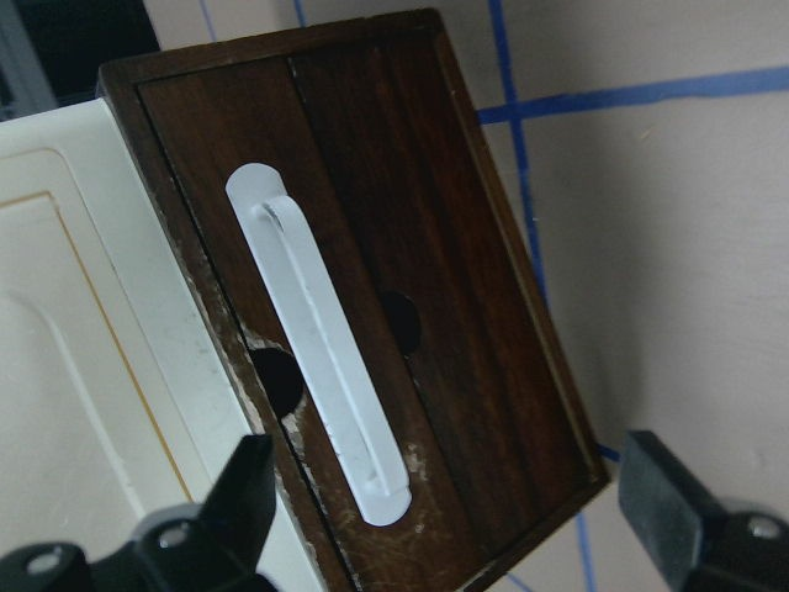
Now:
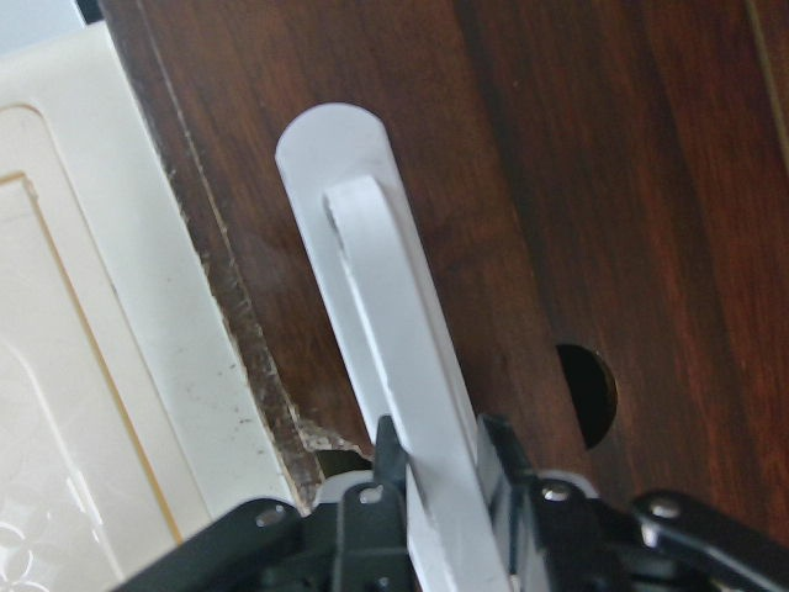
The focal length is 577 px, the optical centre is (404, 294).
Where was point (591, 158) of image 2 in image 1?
[391, 189]
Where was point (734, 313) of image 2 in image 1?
[473, 272]
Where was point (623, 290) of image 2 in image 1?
[416, 261]
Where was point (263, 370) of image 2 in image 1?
[217, 312]
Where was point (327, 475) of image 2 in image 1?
[261, 378]
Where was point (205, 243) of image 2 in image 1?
[178, 234]
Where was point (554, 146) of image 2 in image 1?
[372, 182]
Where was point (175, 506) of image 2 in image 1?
[158, 412]
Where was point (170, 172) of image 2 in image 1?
[155, 191]
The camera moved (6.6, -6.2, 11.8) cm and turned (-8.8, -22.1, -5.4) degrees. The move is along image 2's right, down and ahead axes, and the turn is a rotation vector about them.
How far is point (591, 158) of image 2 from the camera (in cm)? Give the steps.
Same point in image 1: (391, 189)
Lens distortion: small
Corrected for the turn = (391, 189) rotated by (8.8, 22.1, 5.4) degrees = (644, 92)
Shift in y = 92 - 158 = -66 px
Pixels from centre = 92 - 294 = -202 px
Depth = (focal length · move down - pixels from centre · move ahead) / shift = (577 · (-6.2) - (-202) · 11.8) / (-66) = (-3577.4 - (-2383.6)) / (-66) = -1193.8 / (-66) = 18.1 cm
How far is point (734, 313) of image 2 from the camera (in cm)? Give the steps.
Same point in image 1: (473, 272)
Lens distortion: small
Corrected for the turn = (473, 272) rotated by (8.8, 22.1, 5.4) degrees = (734, 191)
Shift in y = 191 - 313 = -122 px
Pixels from centre = 191 - 294 = -103 px
Depth = (focal length · move down - pixels from centre · move ahead) / shift = (577 · (-6.2) - (-103) · 11.8) / (-122) = (-3577.4 - (-1215.4)) / (-122) = -2362 / (-122) = 19.4 cm
